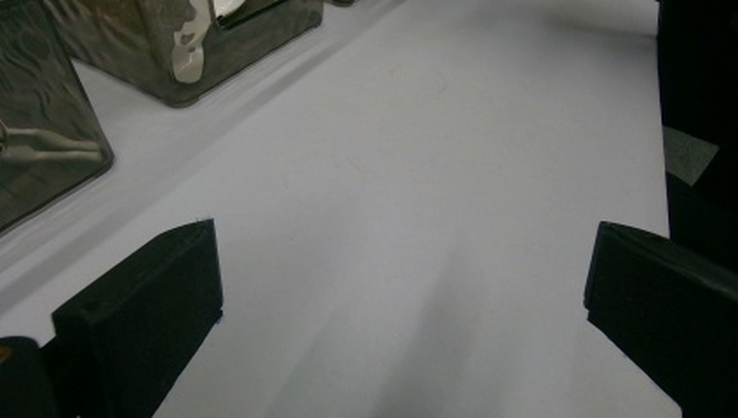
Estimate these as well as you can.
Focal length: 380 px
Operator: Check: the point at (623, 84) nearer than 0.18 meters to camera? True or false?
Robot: false
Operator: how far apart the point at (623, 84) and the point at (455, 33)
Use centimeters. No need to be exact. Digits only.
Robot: 14
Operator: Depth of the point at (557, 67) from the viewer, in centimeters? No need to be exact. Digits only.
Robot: 31
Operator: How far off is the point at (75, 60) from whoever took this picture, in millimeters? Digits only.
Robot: 224
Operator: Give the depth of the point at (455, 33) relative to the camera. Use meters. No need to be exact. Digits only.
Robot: 0.32
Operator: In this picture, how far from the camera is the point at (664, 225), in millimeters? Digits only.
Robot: 207
